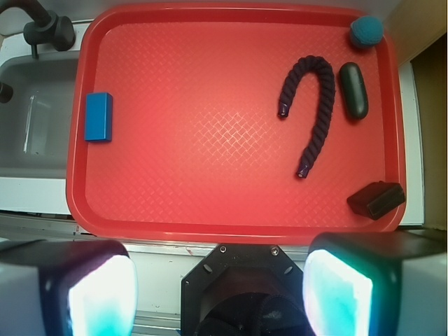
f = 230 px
<question>Which word wrongly describes where the blue block seen at x=98, y=115 is relative to the blue ball, right or left?</question>
<answer>right</answer>
<question>To line the blue block seen at x=98, y=115 up vertically with the blue ball in the picture, must the blue block seen at x=98, y=115 slide to the right?</question>
<answer>yes</answer>
